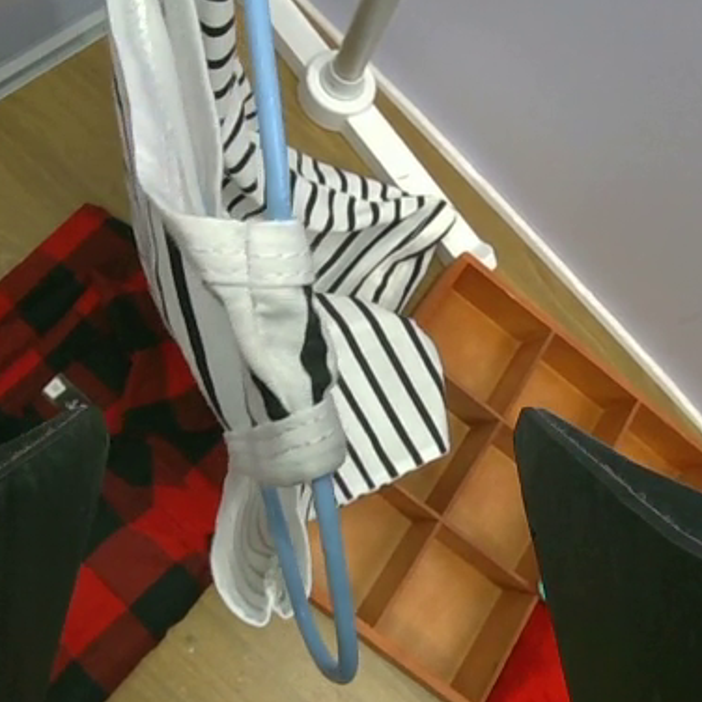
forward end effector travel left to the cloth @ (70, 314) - 0.23 m
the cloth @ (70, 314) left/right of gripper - Left
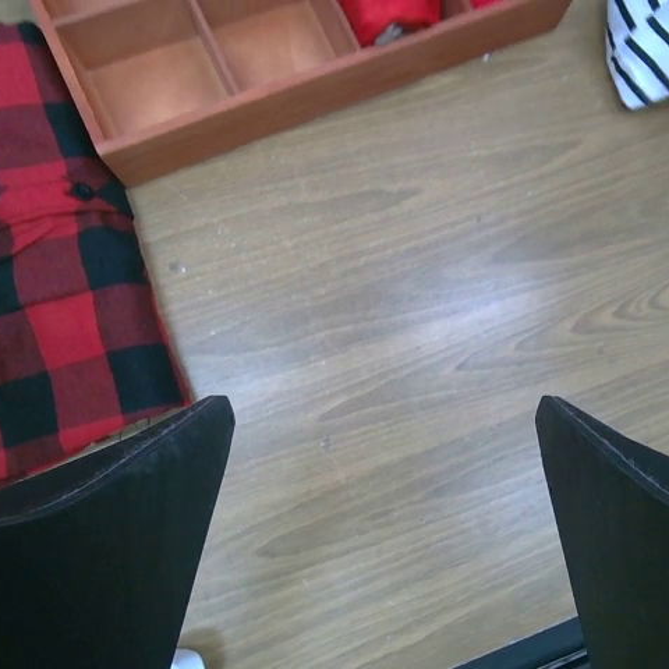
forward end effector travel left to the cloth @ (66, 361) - 0.11 m
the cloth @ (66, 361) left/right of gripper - Left
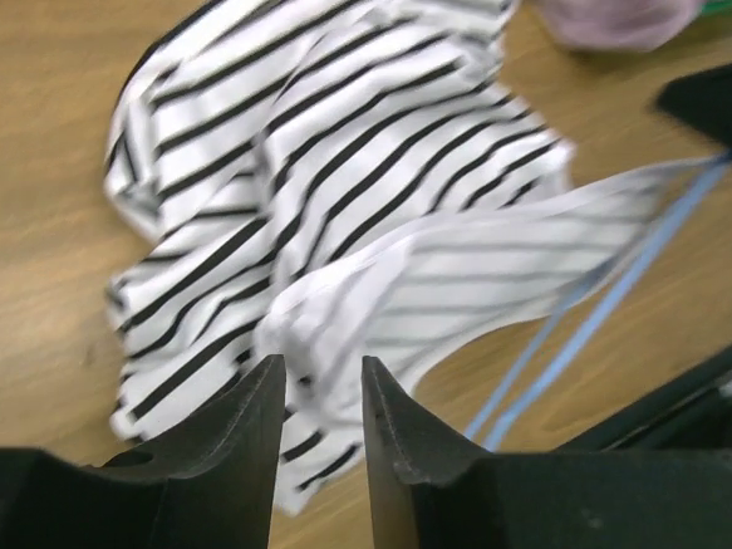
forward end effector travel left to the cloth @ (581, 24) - 0.31 m
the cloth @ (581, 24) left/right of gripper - Right
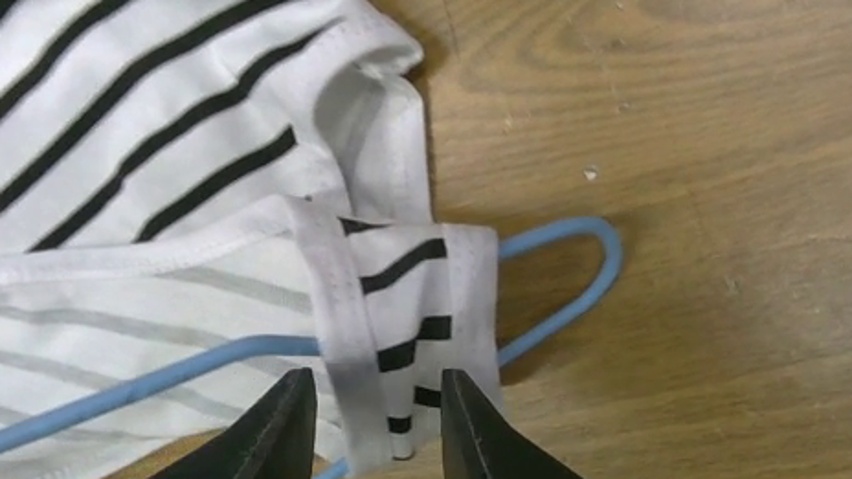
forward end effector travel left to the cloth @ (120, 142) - 0.08 m
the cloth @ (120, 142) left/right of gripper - Left
